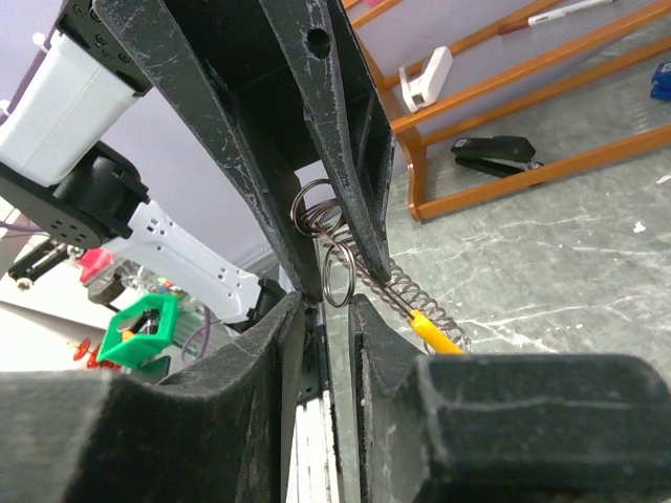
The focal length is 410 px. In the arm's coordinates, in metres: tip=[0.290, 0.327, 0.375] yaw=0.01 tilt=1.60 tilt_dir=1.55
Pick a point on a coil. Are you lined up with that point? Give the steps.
Coil: pixel (322, 220)
Going straight down, the gripper lands at: (564, 488)
Offset right in the image ≈ 0.003 m
Offset up in the image ≈ 0.025 m
Image right, in the arm's axes = (cos(yaw), sin(yaw)) = (cos(0.01), sin(0.01)) = (1.000, 0.010)
Image up, in the arm's axes = (-sin(yaw), cos(yaw)) = (-0.010, 1.000)
Move = offset right * image right + offset up * image up = 0.003 * (1.000, 0.010) + 0.025 * (-0.010, 1.000) = (0.003, 0.025) m
Goal = tip + move = (0.290, 0.327) + (0.003, 0.025) = (0.293, 0.352) m
Distance to move = sqrt(0.003^2 + 0.025^2) = 0.025 m
Lined up (within 0.02 m)? 0.025 >= 0.02, so no
